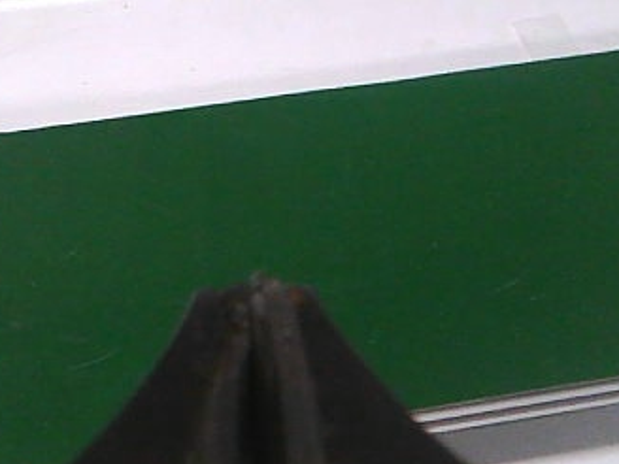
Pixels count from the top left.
Input: Which has more distance from the camera: the spot at pixel (x=310, y=119) or the spot at pixel (x=129, y=308)?
Output: The spot at pixel (x=310, y=119)
Input: How far is the spot at pixel (x=16, y=217) away from the spot at pixel (x=474, y=366)? I need it in millimeters.
Output: 187 mm
Input: Work out how far the spot at pixel (x=474, y=366) is from the camera's viewpoint. I need it in millimeters.
Output: 347 mm
Input: If I drew a straight line from the spot at pixel (x=310, y=119) to the spot at pixel (x=70, y=182), how long would it be? I need it in millimeters.
Output: 107 mm
